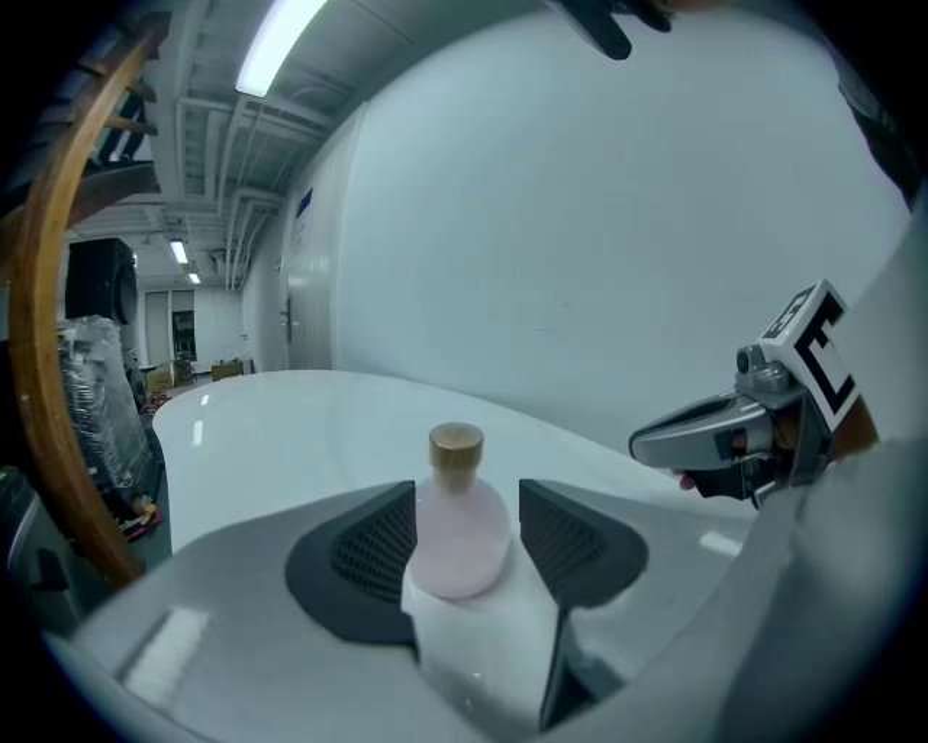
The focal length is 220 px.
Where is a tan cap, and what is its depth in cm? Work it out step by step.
Pixel: (456, 444)
Edge pixels: (429, 446), (482, 446)
Size in pixels = 482 - 429 = 53 px
Real size ~ 2.5 cm
Depth = focal length * real size / size in pixels = 220 * 2.5 / 53 = 10.4 cm
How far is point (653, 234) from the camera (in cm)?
26.3
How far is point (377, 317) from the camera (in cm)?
66.2
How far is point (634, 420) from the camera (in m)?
0.33
